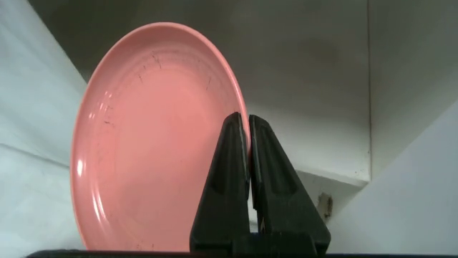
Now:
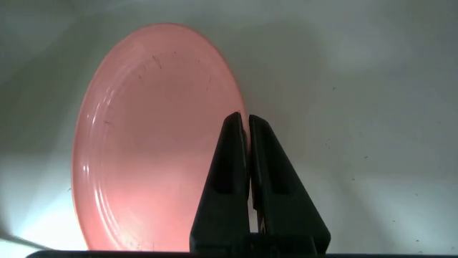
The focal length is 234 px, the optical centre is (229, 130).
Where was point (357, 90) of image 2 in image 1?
[310, 80]
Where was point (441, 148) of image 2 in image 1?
[333, 110]
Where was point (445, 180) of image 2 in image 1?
[330, 120]
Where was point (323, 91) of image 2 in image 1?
[294, 77]
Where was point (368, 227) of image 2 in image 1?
[298, 131]
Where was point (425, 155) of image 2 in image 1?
[327, 111]
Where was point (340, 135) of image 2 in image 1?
[296, 98]
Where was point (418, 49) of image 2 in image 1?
[342, 68]
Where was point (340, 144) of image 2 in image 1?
[296, 101]
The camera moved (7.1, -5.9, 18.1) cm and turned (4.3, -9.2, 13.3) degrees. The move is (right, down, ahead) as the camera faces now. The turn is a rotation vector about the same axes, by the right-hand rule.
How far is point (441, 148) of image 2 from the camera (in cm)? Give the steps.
Same point in image 1: (333, 110)
Lens distortion: small
Without the rotation = (333, 110) rotated by (-4.3, 9.2, -13.3) degrees = (374, 97)
Shift in x = 374 − 441 = -67 px
Pixels from centre = 374 − 229 = 145 px
Depth = (focal length × move right − pixels from centre × move ahead) ÷ shift = (234 × 7.1 − 145 × 18.1) ÷ (-67) = (1661.4 − 2624.5) ÷ (-67) = -963.1 ÷ (-67) = 14.4 cm
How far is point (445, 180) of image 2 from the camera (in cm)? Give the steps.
Same point in image 1: (330, 120)
Lens distortion: small
Without the rotation = (330, 120) rotated by (-4.3, 9.2, -13.3) degrees = (374, 108)
Shift in y = 108 − 180 = -72 px
Pixels from centre = 108 − 130 = -22 px
Depth = (focal length × move down − pixels from centre × move ahead) ÷ shift = (234 × (-5.9) − (-22) × 18.1) ÷ (-72) = (-1380.6 − (-398.2)) ÷ (-72) = -982.4 ÷ (-72) = 13.6 cm
